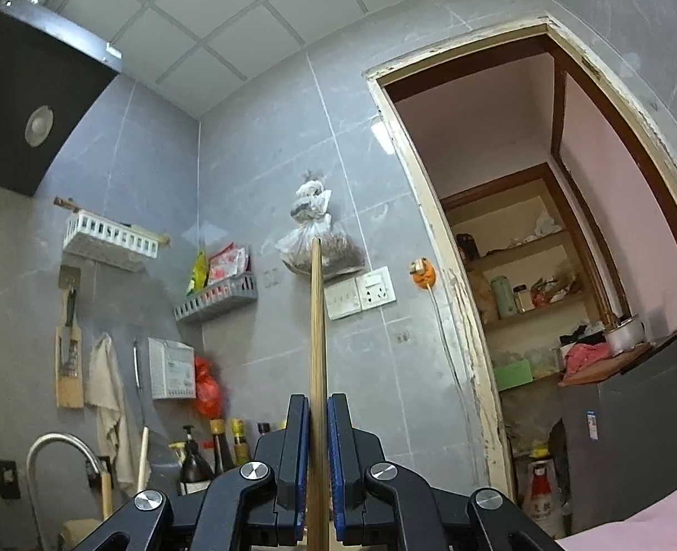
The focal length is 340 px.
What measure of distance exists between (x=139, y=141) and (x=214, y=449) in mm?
1061

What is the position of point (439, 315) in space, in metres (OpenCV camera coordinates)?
(0.222, 0.083, 0.726)

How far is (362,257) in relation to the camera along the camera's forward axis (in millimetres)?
841

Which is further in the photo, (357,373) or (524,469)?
(524,469)

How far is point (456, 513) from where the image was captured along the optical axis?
6.1 centimetres

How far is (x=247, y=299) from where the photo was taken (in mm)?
931

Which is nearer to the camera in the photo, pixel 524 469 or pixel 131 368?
pixel 131 368

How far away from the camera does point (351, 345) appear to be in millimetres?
793

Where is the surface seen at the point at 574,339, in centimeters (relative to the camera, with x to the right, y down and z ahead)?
(131.9, 30.9, 154.6)

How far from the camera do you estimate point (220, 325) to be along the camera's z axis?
0.997 metres

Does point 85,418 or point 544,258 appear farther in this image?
point 544,258

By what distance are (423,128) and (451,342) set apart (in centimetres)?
154.7

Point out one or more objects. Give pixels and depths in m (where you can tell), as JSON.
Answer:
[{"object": "darker brown chopstick", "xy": [316, 333]}, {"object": "doorway", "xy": [566, 278], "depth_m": 1.723}]

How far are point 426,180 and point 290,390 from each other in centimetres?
64.4

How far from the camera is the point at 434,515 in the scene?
0.188 ft

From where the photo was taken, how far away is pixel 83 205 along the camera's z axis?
0.749 metres

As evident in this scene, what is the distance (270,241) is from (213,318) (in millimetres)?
301

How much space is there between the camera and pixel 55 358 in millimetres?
552
